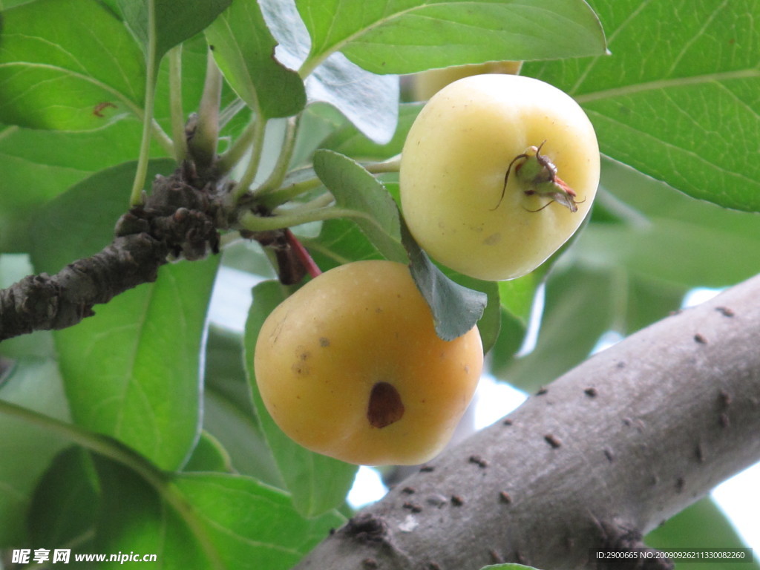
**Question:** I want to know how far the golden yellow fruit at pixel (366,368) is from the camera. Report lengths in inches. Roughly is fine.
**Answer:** 6 inches

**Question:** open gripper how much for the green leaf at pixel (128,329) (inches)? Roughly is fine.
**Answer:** 1 inch

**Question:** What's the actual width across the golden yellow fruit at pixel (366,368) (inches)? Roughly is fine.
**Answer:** 1 inch

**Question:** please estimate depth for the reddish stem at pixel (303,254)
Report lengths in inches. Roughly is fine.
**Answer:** 7 inches

